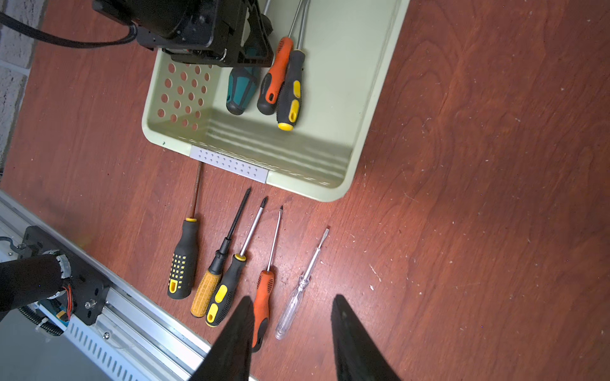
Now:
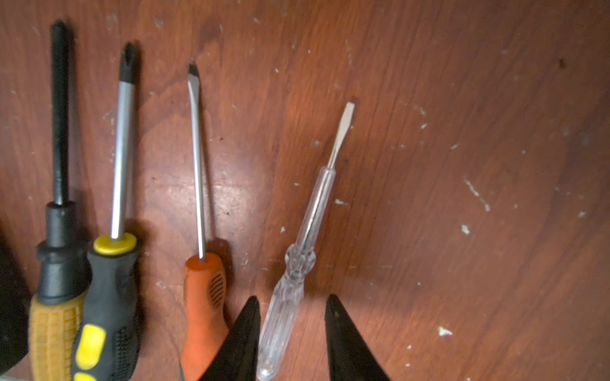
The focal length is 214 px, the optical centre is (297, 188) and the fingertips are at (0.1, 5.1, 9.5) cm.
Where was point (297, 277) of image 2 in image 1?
[300, 289]
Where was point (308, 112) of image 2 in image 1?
[314, 227]
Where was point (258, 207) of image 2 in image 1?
[291, 257]
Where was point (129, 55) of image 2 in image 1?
[264, 199]
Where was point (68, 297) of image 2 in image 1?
[218, 273]
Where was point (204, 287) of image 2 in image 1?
[266, 281]
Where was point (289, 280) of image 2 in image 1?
[297, 290]
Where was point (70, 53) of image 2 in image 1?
[249, 195]
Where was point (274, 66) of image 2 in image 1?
[306, 211]
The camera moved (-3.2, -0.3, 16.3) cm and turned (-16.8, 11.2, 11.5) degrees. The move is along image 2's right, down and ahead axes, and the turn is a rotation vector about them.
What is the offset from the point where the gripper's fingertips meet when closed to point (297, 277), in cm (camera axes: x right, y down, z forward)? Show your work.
Match in image 1: (300, 289)
Lens distortion: small, but non-square pixels can throw off triangulation
Depth: about 10.0 cm
Right of the camera: about 0.0 cm
Down from the camera: about 3.9 cm
Offset = (right, down, depth) - fingertips = (0.0, 3.9, 10.0) - (0.1, 5.1, 9.5) = (-0.1, -1.2, 0.5) cm
Between the fingers? maybe
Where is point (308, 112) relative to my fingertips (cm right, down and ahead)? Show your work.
Match in image 1: (314, 227)
Lens distortion: small, but non-square pixels can throw off triangulation
Depth: about 8.2 cm
Right of the camera: about 0.4 cm
Down from the camera: about -2.7 cm
Offset = (right, down, depth) - fingertips = (0.4, -2.7, 8.2) - (0.1, 5.1, 9.5) = (0.3, -7.8, -1.3) cm
Between the fingers? no
